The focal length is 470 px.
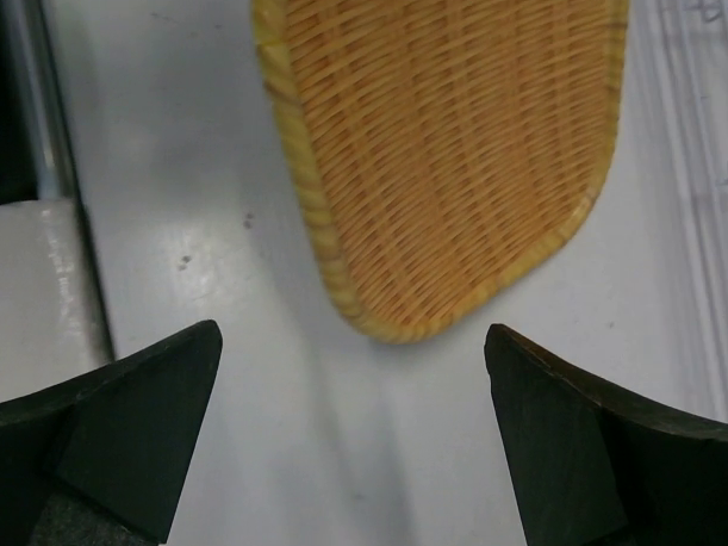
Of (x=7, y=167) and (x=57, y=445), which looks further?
(x=7, y=167)

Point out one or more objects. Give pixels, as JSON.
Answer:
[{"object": "woven plate", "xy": [453, 147]}]

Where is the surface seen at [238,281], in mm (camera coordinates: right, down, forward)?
(-70, 5, 263)

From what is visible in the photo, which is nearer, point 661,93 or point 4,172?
point 4,172

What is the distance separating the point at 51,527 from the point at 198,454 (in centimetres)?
19.1

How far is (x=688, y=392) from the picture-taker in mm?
276

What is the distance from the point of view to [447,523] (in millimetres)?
258

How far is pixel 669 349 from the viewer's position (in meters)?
0.278

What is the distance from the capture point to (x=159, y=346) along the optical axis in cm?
11.9

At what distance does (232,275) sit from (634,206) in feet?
0.803

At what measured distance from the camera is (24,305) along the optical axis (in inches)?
9.85

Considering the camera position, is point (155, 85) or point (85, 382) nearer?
point (85, 382)

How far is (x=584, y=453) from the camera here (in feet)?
0.260

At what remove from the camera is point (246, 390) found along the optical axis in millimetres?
257

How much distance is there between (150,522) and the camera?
10.5 cm

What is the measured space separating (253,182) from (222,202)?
2.1 centimetres

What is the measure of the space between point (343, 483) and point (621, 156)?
25.6cm

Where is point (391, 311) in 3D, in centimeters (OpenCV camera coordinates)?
(1.3, 1.8, 21.9)
